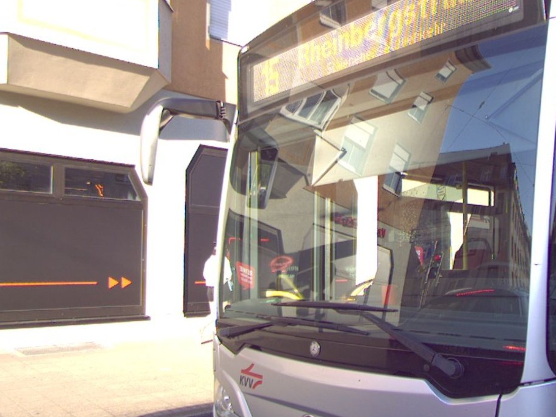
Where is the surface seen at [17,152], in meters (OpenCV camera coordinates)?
(-3.74, -0.76, 8.97)

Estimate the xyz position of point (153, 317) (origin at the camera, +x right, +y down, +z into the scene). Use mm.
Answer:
(-2063, 1744, 10068)

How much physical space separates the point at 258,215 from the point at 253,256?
0.92 feet

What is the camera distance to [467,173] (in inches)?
228

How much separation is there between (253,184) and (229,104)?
0.55m

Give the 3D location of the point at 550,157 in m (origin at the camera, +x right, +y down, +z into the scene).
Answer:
(1.02, -0.18, 2.24)

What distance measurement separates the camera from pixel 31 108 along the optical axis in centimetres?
910

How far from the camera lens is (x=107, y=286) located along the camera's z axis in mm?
9734

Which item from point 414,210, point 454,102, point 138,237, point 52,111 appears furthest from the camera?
point 138,237

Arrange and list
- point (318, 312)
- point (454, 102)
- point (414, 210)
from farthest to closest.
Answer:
point (414, 210), point (318, 312), point (454, 102)

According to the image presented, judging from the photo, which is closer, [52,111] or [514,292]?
[514,292]

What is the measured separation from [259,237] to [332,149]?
0.88 m

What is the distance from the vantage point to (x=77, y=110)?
9539 millimetres

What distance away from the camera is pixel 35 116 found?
9.13 meters

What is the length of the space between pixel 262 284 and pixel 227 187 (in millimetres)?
684

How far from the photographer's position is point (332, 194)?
4.79m

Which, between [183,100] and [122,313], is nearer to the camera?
[183,100]

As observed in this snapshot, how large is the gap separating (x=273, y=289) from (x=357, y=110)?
5.34 feet

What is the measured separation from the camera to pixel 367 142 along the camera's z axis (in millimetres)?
3284

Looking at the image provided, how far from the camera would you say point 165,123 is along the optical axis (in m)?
4.14

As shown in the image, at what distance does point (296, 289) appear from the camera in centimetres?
434

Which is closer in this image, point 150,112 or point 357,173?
point 357,173

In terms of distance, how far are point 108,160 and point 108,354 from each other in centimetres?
314
